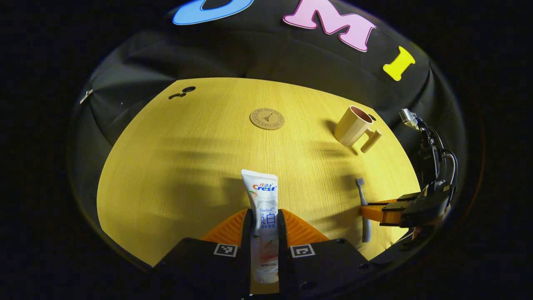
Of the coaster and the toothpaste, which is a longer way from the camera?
coaster
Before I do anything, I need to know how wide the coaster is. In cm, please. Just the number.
9.3
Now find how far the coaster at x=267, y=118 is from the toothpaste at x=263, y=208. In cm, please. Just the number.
27.2
